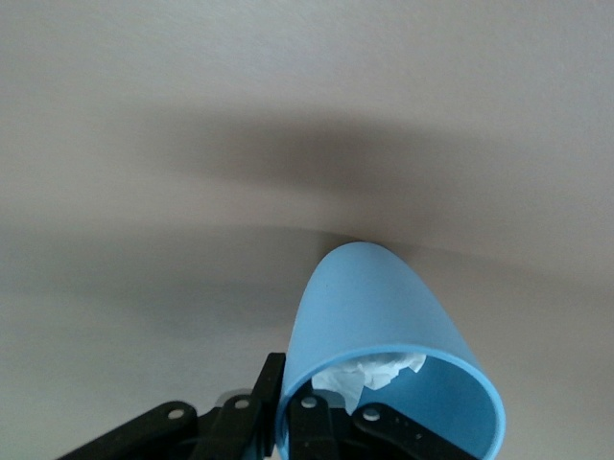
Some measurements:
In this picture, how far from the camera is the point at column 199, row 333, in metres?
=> Maybe 0.246 m.
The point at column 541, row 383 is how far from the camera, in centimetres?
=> 28.2 cm, roughly.
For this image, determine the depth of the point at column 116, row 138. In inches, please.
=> Around 7.5 in.
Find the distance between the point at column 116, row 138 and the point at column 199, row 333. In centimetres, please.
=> Just about 13.0 cm.
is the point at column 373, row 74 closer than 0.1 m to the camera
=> No.
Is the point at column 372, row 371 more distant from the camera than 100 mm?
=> Yes.
